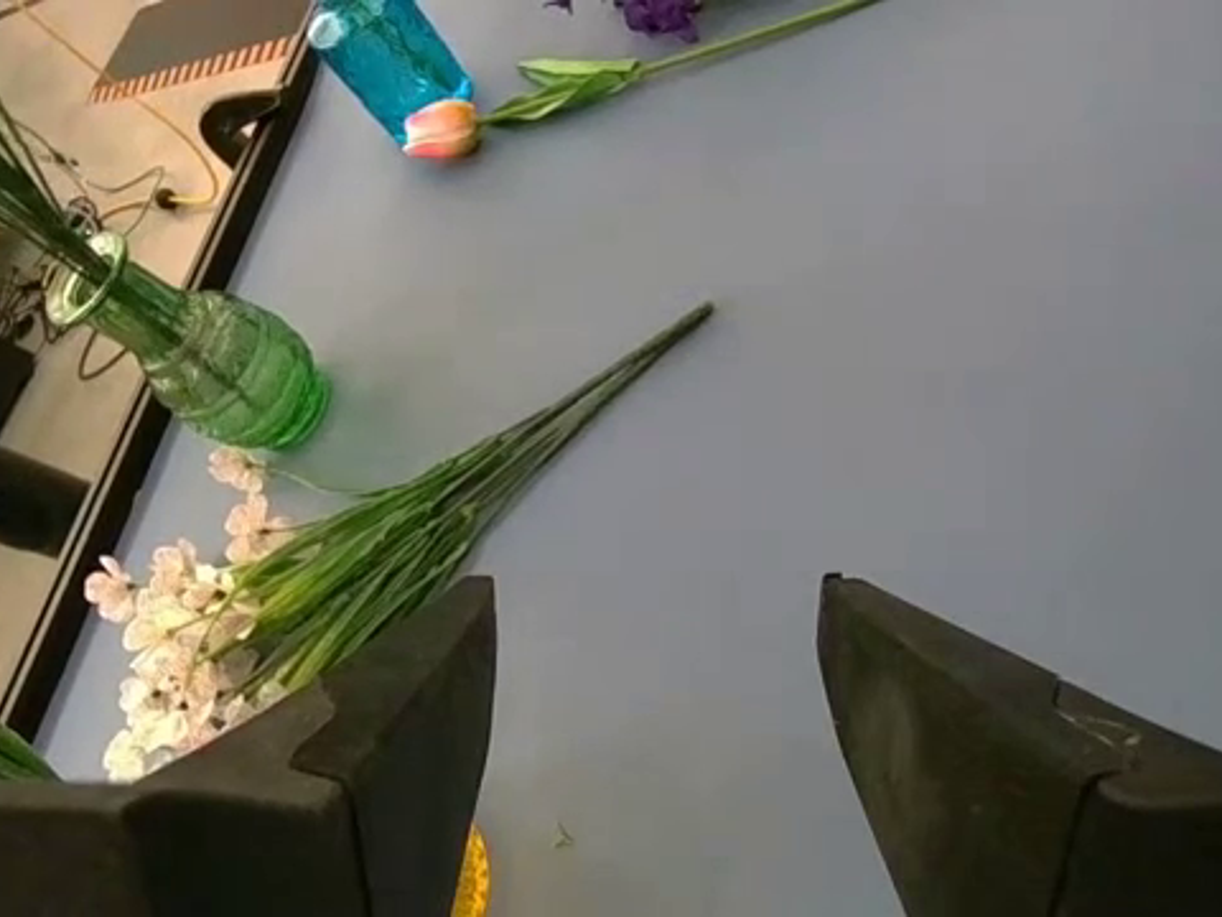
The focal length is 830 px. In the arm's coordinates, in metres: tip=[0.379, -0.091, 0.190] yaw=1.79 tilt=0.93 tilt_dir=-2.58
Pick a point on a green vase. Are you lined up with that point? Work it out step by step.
Green vase: pixel (230, 370)
Where the gripper would land if it went straight down: (863, 794)
Offset right in the picture ≈ -0.264 m
Offset up in the picture ≈ 0.204 m
Picture right, in the arm's axes = (cos(yaw), sin(yaw)) = (cos(1.79), sin(1.79)) = (-0.217, 0.976)
Picture up, in the arm's axes = (-sin(yaw), cos(yaw)) = (-0.976, -0.217)
Move = offset right × picture right + offset up × picture up = -0.264 × (-0.217, 0.976) + 0.204 × (-0.976, -0.217) = (-0.142, -0.302) m
New position = tip + move = (0.379, -0.091) + (-0.142, -0.302) = (0.237, -0.393) m
Distance to move = √((-0.142)² + (-0.302)²) = 0.334 m
Lined up (within 0.02 m)? 0.334 ≥ 0.02, so no
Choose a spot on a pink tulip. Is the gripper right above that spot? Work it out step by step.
Pink tulip: pixel (439, 128)
Where the gripper would land if it went straight down: (863, 794)
Offset right in the picture ≈ -0.176 m
Offset up in the picture ≈ 0.368 m
Picture right, in the arm's axes = (cos(yaw), sin(yaw)) = (cos(1.79), sin(1.79)) = (-0.217, 0.976)
Picture up, in the arm's axes = (-sin(yaw), cos(yaw)) = (-0.976, -0.217)
Move = offset right × picture right + offset up × picture up = -0.176 × (-0.217, 0.976) + 0.368 × (-0.976, -0.217) = (-0.321, -0.252) m
New position = tip + move = (0.379, -0.091) + (-0.321, -0.252) = (0.058, -0.343) m
Distance to move = √((-0.321)² + (-0.252)²) = 0.408 m
Lined up (within 0.02 m)? 0.408 ≥ 0.02, so no
